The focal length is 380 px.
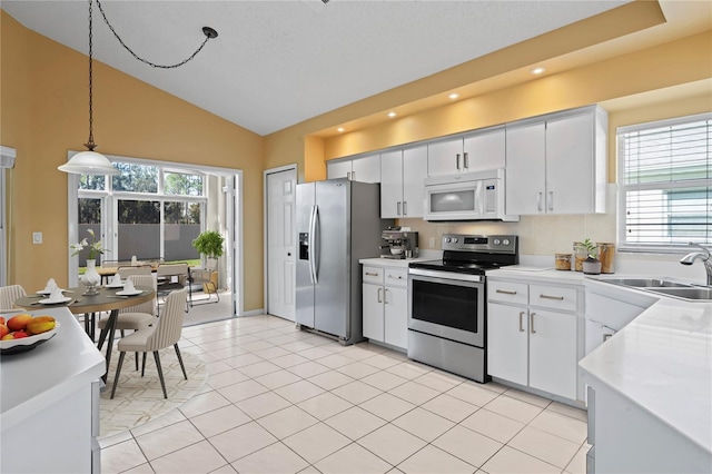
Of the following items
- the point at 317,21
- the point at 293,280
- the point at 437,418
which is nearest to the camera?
the point at 437,418

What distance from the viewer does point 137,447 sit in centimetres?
232

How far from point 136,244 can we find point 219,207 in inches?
75.8

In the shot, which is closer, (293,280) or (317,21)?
(317,21)

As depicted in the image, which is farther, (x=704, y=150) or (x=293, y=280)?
(x=293, y=280)

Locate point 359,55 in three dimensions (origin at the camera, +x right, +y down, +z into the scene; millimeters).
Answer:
(37, -1725, 3580)

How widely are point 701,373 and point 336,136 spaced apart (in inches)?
188

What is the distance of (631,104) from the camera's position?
2.89m

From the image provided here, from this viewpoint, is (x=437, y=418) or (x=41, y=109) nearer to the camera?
(x=437, y=418)

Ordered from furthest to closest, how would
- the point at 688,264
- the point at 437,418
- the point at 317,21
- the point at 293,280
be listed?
the point at 293,280 → the point at 317,21 → the point at 437,418 → the point at 688,264

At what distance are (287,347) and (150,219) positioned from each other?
5.40 m

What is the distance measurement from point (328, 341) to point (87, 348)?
11.4 ft

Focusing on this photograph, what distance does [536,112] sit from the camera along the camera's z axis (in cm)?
321

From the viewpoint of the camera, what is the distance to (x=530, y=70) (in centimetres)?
306

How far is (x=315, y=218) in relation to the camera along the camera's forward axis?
471cm

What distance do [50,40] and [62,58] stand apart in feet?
0.62

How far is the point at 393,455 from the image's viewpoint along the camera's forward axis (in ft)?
7.33

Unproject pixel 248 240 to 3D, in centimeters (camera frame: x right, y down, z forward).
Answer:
(-166, 6, 585)

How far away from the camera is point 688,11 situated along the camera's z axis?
7.34 ft

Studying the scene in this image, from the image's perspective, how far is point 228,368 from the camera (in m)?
3.66

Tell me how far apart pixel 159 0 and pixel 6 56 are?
67.3 inches

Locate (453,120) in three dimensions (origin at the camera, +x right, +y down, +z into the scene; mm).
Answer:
(987, -1179, 3828)

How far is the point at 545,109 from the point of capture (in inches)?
124
